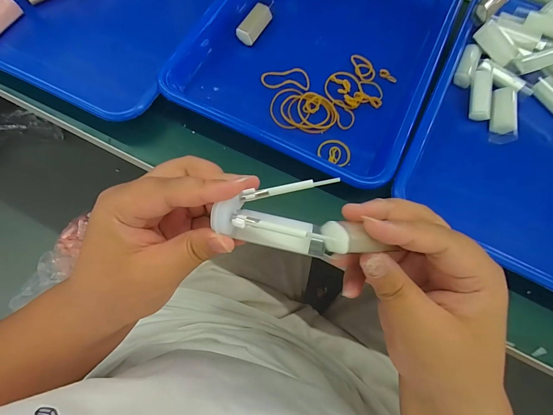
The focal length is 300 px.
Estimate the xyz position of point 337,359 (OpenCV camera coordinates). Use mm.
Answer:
(84, 210, 414)

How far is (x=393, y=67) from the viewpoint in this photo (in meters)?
0.34

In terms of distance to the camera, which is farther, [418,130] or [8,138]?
[8,138]

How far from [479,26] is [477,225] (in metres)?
0.22

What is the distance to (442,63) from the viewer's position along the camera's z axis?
31.4 centimetres

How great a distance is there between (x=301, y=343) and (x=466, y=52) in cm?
41.0

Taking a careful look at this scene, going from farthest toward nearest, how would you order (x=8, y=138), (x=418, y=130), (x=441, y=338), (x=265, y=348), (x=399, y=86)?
(x=8, y=138)
(x=265, y=348)
(x=399, y=86)
(x=418, y=130)
(x=441, y=338)

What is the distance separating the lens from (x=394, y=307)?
18.4 centimetres

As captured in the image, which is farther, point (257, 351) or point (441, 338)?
point (257, 351)

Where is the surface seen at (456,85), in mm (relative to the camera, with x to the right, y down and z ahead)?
(202, -136, 334)

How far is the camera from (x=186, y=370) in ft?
0.78

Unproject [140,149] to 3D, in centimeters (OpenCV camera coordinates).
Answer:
(-14.5, -6.1, 31.7)

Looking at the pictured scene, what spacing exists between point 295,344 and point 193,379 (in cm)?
20.6

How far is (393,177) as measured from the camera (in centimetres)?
27.4

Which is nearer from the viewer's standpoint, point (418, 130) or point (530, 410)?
point (418, 130)

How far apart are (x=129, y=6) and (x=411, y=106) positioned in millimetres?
355

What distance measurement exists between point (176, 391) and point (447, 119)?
1.240 feet

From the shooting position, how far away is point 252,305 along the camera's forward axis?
17.05 inches

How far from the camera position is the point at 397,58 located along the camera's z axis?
0.34 meters

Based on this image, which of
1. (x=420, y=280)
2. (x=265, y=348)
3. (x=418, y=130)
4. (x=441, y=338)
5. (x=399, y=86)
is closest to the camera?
(x=441, y=338)

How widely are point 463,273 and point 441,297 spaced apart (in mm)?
23

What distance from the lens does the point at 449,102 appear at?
1.114 feet

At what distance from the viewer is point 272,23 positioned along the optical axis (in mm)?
344
